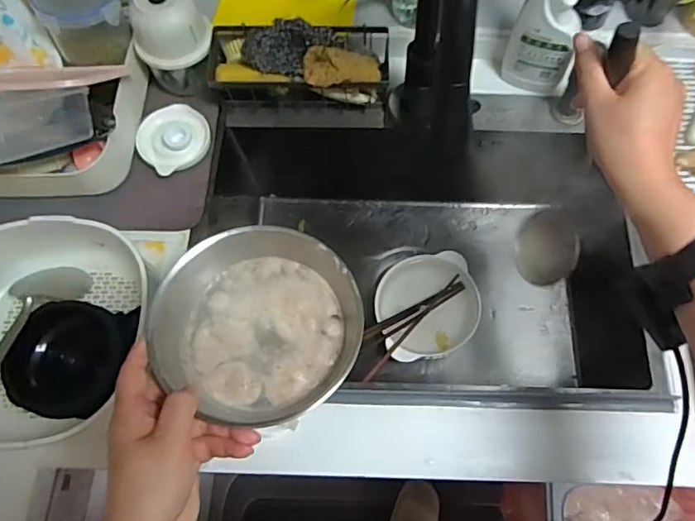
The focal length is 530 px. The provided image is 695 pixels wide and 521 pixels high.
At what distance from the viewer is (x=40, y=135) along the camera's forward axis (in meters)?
0.771

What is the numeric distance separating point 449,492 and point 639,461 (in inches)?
33.16

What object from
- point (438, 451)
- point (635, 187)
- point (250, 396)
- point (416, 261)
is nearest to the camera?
point (635, 187)

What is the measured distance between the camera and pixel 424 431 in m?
0.611

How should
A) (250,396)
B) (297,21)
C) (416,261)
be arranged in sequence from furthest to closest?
(416,261), (297,21), (250,396)

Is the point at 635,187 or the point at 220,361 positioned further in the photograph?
the point at 220,361

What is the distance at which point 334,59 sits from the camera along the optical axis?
661 millimetres

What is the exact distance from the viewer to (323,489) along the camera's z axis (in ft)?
4.478

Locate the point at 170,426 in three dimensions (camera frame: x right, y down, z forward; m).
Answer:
(-0.122, 0.116, 0.382)

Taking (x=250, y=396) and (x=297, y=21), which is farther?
(x=297, y=21)

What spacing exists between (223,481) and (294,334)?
1012 millimetres

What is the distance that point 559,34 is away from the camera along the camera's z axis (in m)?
0.662

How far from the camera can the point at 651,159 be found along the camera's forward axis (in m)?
0.371

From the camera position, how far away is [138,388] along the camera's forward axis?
0.403m

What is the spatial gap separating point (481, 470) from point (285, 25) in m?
0.599

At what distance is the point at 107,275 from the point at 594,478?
0.621 m

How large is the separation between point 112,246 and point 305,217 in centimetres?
35.7

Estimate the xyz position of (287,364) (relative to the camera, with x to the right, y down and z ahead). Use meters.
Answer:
(-0.051, 0.089, 0.461)

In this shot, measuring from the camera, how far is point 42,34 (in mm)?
704

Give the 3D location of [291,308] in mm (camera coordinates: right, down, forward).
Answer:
(-49, 42, 478)

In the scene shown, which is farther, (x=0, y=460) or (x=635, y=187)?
(x=0, y=460)

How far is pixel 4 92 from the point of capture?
28.94 inches

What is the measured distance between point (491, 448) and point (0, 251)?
604 mm
